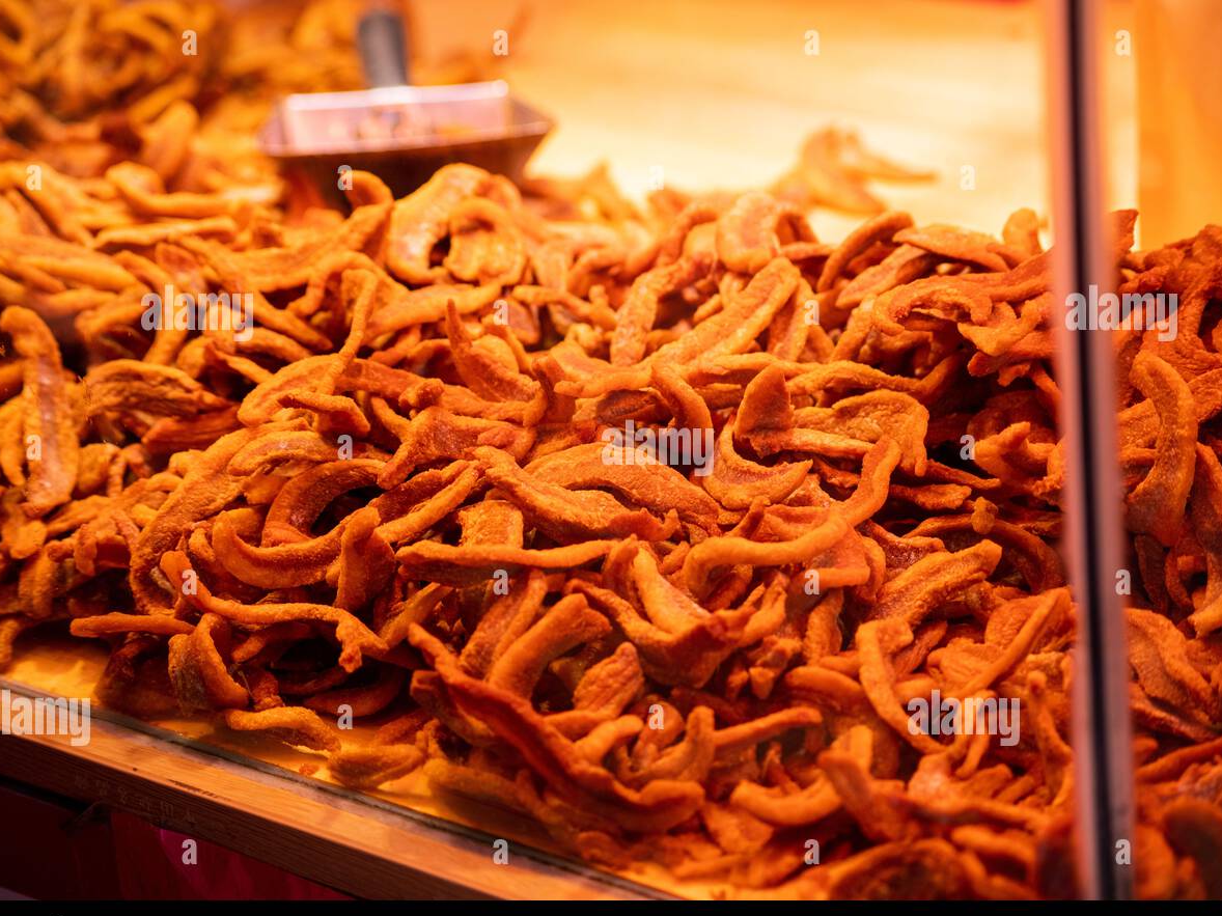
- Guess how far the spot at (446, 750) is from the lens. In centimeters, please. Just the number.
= 63.7
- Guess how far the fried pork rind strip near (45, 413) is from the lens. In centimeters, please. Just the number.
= 76.3
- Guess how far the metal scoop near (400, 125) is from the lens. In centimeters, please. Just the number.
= 102.4
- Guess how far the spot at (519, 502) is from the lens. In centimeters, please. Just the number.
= 65.2
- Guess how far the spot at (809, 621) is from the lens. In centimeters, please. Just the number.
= 62.8
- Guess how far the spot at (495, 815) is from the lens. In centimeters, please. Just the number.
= 62.2
